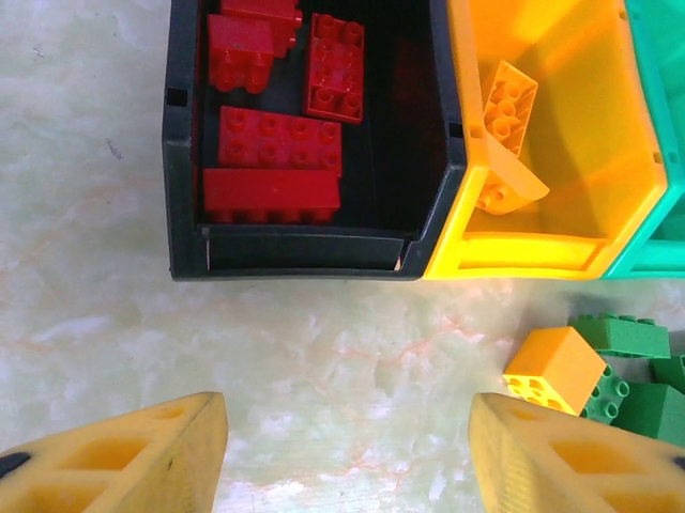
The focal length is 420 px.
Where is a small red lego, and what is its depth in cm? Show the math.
Position in the image: (334, 88)
Opposite edges: (307, 66), (363, 70)
Apparent size = √((363 − 307)² + (70 − 66)²) = 56 px
Physical size ≈ 3.2 cm
Depth = focal length × physical size ÷ apparent size = 420 × 3.2 ÷ 56 = 24.0 cm
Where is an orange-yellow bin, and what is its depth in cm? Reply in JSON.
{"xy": [591, 144], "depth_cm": 25.0}
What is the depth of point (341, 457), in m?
0.214
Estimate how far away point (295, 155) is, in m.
0.214
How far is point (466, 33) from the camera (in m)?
0.196
